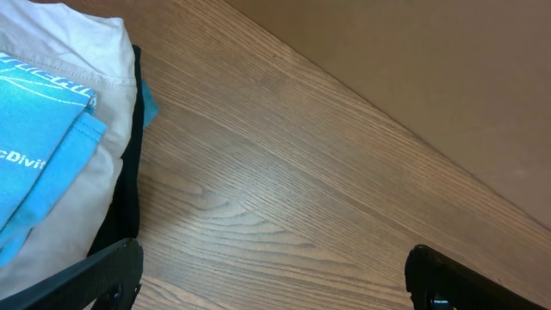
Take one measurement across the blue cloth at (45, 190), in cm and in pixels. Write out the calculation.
Actual size ≈ 1.9 cm
Endpoints: (35, 184), (58, 199)
Size in pixels = √((58 − 35)² + (199 − 184)²) = 27 px
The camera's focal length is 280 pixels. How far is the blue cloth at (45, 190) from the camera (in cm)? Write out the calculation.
Depth = focal length × actual size / size in pixels = 280 × 1.9 / 27 = 19.7 cm
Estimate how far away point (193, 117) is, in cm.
37.6
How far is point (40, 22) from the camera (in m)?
0.209
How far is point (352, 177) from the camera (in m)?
0.454
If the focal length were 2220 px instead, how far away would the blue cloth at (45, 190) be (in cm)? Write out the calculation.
Depth = focal length × actual size / size in pixels = 2220 × 1.9 / 27 = 156.2 cm
